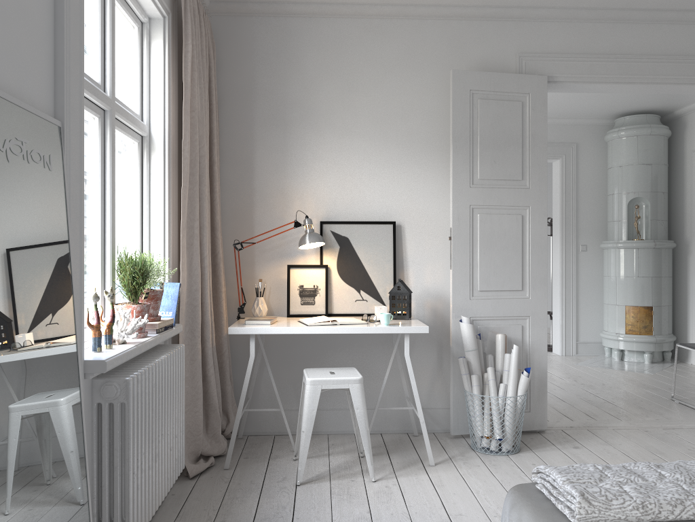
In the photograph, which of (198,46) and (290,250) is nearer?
(198,46)

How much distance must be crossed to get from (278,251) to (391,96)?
126cm

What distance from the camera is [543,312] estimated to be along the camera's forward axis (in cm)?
396

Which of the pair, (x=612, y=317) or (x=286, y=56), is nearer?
(x=286, y=56)

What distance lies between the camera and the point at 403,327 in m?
3.29

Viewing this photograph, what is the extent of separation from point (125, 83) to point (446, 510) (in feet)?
8.08

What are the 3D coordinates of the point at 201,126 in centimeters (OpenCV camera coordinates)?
(-79, -71, 326)

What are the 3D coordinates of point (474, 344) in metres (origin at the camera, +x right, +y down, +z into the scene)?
(0.79, 0.53, 3.72)

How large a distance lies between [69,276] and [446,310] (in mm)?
2689

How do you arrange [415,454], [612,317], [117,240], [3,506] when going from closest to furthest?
[3,506] → [117,240] → [415,454] → [612,317]

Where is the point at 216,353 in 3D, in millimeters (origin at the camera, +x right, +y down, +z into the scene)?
(-790, 573, 3639)

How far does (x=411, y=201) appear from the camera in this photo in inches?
157

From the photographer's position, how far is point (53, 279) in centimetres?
165

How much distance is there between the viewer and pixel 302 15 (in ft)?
12.9

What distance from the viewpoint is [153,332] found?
8.58ft

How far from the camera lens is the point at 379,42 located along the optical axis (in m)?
3.97

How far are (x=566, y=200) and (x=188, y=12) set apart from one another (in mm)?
5299

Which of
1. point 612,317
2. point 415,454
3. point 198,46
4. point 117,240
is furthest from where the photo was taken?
point 612,317

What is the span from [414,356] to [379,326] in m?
0.78

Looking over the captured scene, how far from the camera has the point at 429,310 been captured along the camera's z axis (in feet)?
13.1

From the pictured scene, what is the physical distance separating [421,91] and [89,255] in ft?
8.09

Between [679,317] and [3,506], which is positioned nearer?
[3,506]

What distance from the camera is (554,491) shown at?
154cm
